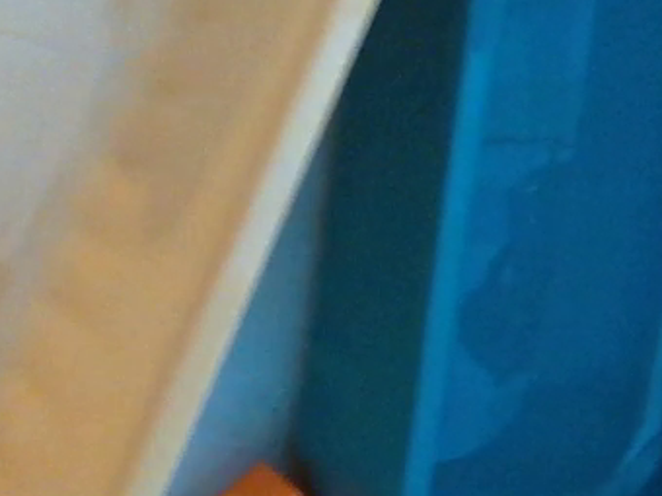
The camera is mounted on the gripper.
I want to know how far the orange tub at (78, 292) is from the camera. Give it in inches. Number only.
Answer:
6.0
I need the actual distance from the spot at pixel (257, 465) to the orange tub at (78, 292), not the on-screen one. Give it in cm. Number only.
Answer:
6.4
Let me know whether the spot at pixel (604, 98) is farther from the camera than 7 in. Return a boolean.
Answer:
True
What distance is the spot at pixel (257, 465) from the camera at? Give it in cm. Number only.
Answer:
18.4
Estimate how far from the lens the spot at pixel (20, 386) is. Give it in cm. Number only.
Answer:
15.3
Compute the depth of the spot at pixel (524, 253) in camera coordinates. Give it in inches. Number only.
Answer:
8.8
